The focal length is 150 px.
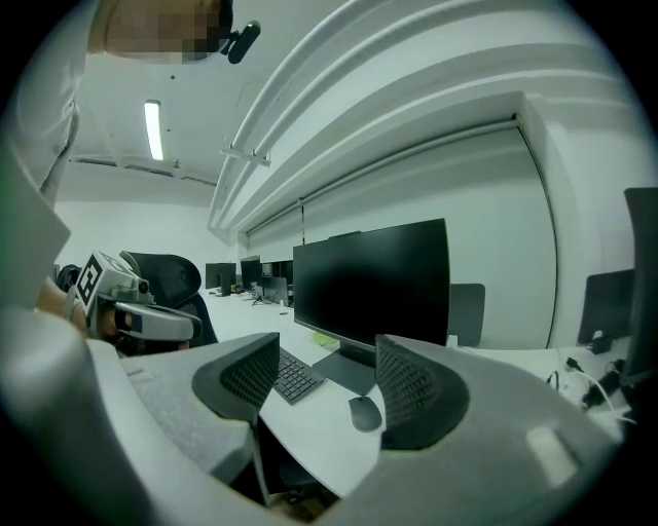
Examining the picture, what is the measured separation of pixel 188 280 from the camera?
0.437 meters

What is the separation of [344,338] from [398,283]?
24.3 centimetres

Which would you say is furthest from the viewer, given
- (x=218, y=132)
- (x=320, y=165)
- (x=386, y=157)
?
(x=218, y=132)

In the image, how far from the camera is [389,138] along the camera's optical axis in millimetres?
679

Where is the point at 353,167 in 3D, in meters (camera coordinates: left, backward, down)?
(-0.204, -0.978, -0.629)

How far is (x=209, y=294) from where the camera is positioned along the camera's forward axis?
6.452 feet

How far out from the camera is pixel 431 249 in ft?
0.915

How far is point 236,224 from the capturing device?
267.7 centimetres

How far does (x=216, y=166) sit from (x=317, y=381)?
12.494 ft

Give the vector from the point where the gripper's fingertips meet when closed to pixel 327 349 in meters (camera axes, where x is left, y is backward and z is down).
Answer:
(-0.022, -0.485, 0.335)

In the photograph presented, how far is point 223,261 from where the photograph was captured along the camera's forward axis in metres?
3.064

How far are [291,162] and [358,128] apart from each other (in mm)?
617

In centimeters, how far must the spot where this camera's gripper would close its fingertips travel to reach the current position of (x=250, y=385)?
5.8

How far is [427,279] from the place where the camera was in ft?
0.928

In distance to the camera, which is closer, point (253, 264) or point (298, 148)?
point (298, 148)

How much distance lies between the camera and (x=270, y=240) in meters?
2.054

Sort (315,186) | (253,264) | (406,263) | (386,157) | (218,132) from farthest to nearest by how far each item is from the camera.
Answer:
(218,132) > (253,264) > (315,186) > (386,157) > (406,263)

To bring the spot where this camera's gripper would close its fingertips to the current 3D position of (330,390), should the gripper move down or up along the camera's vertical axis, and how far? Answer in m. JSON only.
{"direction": "down", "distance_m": 0.328}

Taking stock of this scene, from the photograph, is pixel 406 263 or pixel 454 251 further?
pixel 454 251

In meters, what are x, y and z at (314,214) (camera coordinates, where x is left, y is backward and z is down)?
(0.090, -1.384, -0.402)

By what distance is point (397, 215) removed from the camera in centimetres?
83.3

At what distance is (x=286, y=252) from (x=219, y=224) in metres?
2.093

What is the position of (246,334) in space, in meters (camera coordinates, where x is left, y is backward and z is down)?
(0.429, -0.748, 0.424)

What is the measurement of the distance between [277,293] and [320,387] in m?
1.071

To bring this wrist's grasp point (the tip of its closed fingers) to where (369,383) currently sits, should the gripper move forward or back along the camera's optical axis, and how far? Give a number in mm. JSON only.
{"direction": "forward", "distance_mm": 259}

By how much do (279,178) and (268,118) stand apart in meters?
1.084

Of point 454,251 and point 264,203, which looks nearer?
point 454,251
